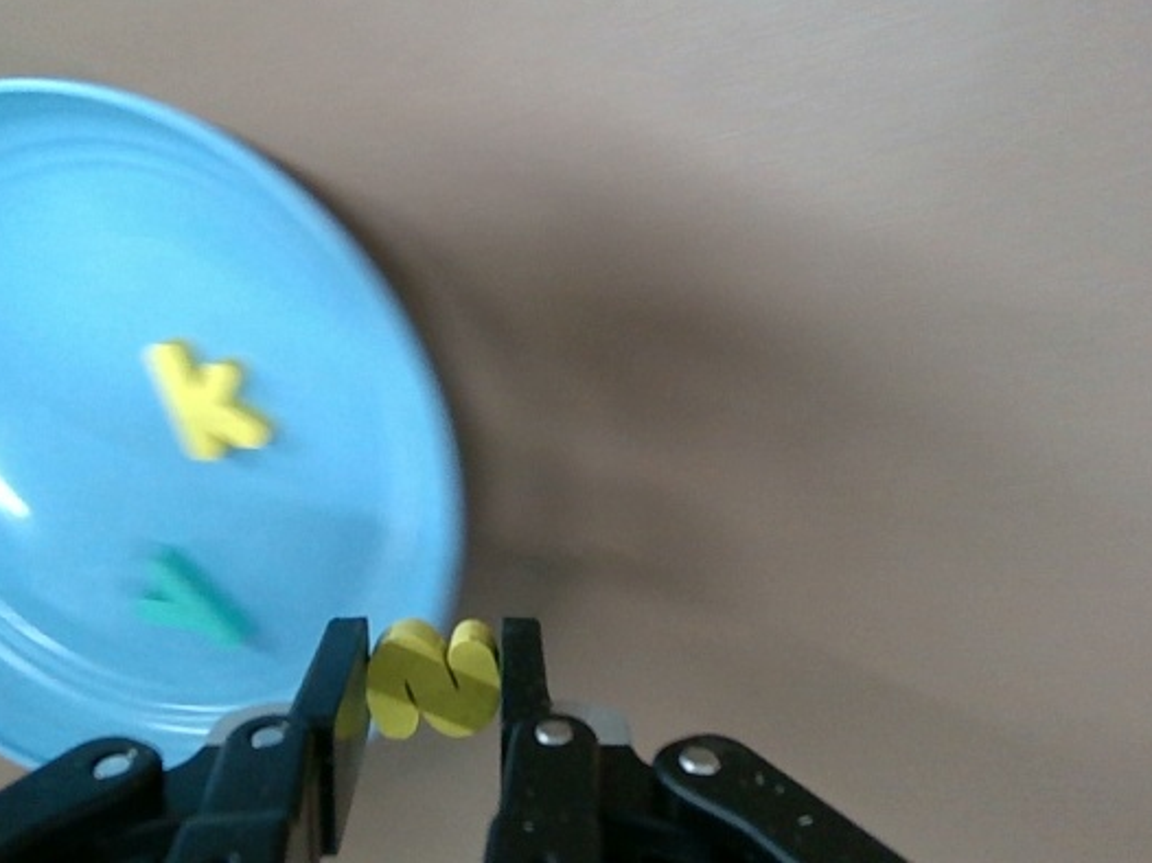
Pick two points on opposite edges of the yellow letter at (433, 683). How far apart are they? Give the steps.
Actual size ≈ 1.8 cm
Edge pixels: (433, 629), (433, 728)
Size in pixels = 728 - 629 = 99 px
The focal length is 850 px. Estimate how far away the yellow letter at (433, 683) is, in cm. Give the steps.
Depth = focal length * actual size / size in pixels = 850 * 1.8 / 99 = 15.5 cm
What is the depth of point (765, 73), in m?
0.18
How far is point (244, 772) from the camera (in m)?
0.11
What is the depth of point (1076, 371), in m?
0.19
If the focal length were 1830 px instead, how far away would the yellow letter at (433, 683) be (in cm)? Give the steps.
Depth = focal length * actual size / size in pixels = 1830 * 1.8 / 99 = 33.3 cm
